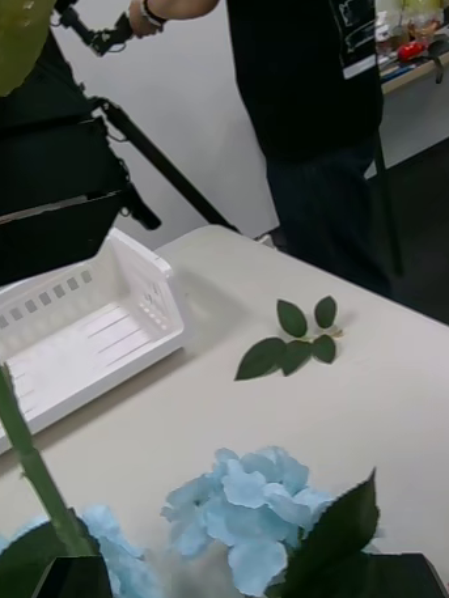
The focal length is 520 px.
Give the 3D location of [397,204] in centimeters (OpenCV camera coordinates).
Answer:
(85.2, -46.5, 254.5)

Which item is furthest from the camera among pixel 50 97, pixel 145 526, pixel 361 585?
pixel 145 526

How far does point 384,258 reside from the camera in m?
2.143

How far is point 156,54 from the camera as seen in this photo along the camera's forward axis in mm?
2084

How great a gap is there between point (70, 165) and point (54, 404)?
0.513m

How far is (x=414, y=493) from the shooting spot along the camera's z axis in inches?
16.39

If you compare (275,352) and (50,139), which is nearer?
(50,139)

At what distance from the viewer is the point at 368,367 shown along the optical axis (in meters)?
0.563

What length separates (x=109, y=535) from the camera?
0.405 meters

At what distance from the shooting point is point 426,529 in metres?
0.388

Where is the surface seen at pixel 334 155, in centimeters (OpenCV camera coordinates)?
(24.2, -31.7, 114.2)

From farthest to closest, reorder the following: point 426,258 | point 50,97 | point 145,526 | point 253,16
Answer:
point 426,258 > point 253,16 > point 145,526 > point 50,97

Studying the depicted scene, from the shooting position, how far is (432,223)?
2.282m

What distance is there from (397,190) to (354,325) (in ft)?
7.384

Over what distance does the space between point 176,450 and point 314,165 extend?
31.80 inches

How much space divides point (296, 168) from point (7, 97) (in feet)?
3.553

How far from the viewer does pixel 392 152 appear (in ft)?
9.240

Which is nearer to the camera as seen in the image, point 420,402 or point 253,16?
point 420,402

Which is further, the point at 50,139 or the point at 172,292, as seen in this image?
the point at 172,292

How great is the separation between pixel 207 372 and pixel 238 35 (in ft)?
2.486

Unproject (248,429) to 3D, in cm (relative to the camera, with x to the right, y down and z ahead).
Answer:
(2.5, 13.9, 54.0)

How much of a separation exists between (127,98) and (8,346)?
154.2 cm

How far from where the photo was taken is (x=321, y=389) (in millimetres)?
557
